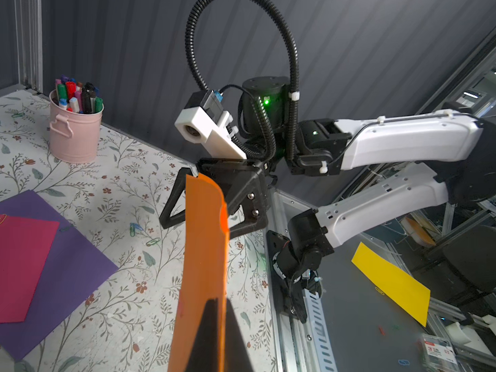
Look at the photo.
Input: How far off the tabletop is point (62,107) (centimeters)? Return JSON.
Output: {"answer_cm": 11.6}
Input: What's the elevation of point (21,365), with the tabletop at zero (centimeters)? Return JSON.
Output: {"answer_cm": 0.0}
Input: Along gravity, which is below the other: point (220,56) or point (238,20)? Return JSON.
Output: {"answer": "point (220,56)"}
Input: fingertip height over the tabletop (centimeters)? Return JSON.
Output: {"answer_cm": 28.7}
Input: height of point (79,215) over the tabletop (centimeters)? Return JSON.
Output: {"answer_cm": 0.0}
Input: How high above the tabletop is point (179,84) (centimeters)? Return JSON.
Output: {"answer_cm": 16.3}
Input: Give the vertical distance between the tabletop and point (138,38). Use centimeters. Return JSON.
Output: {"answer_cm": 21.8}
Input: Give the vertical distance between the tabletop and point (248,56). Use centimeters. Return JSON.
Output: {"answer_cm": 29.9}
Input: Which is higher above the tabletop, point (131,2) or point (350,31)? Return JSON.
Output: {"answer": "point (350,31)"}
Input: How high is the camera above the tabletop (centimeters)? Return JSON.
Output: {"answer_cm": 37.7}
